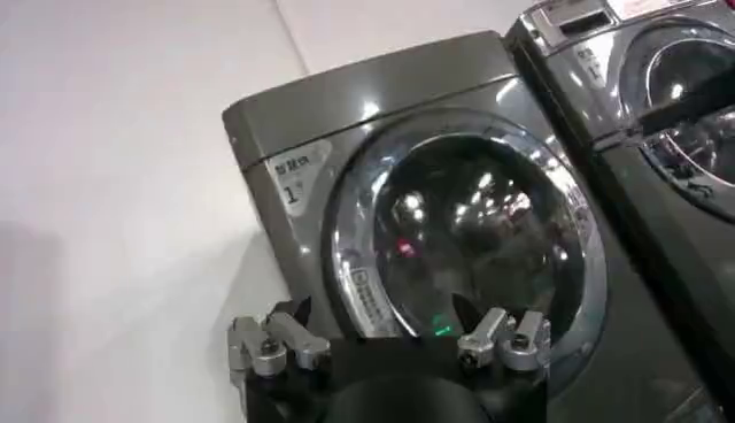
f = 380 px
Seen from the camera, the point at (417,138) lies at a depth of 734 mm.
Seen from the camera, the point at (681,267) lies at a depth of 809 mm.
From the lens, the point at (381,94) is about 786 mm away.
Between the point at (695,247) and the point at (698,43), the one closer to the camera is the point at (695,247).
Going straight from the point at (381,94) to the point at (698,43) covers 881 mm.
